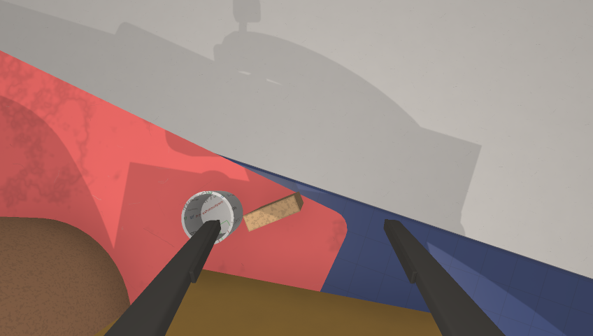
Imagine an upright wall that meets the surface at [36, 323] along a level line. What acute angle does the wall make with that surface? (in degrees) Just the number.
7
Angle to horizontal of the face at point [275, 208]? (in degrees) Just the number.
1
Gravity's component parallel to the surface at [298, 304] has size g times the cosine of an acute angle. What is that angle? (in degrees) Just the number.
0
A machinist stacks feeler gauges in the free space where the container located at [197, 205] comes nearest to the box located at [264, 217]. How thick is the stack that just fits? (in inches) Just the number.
0.7
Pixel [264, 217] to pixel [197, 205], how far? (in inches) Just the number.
3.4
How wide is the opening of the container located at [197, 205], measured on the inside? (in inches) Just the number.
1.5
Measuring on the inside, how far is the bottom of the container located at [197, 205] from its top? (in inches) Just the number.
1.1
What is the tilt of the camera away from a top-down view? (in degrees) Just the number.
5
